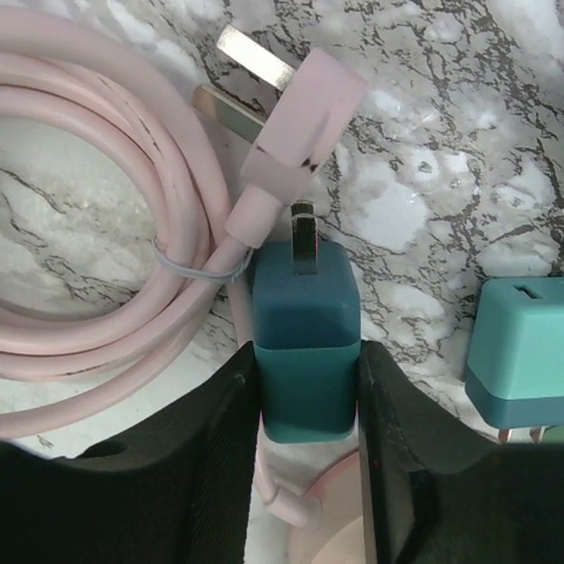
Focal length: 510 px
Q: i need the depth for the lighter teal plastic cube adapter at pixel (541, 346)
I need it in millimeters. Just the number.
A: 156
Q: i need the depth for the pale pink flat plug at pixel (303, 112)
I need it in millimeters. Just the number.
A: 115
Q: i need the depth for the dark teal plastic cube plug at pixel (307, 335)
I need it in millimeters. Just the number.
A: 124
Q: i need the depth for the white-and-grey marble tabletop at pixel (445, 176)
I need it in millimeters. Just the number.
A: 157
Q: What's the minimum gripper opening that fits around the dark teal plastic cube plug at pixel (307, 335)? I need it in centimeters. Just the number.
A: 2.6
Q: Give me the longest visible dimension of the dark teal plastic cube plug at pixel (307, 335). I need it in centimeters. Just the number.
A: 4.7
